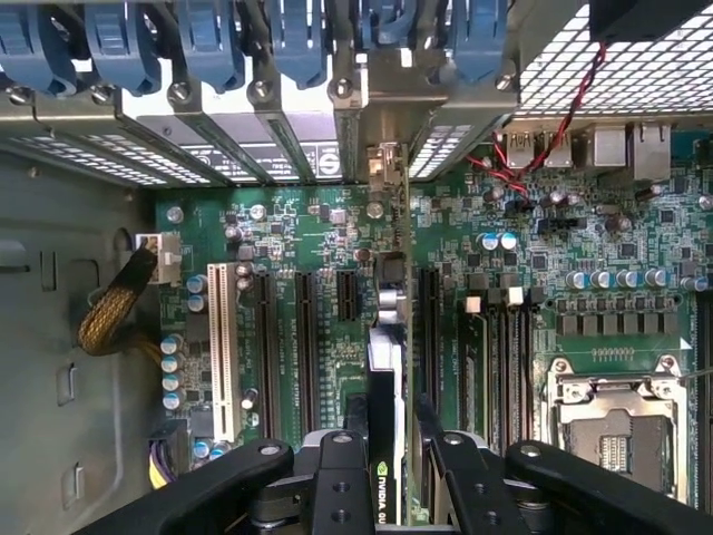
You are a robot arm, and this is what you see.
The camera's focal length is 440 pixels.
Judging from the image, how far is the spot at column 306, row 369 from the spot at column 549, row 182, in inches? 6.0 inches
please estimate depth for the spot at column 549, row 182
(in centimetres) 21.7 centimetres
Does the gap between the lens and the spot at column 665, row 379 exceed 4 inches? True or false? True
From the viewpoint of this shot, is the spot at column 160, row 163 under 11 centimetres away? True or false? False
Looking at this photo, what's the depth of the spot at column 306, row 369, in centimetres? 21.8 centimetres
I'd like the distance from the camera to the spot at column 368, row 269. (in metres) 0.218 metres
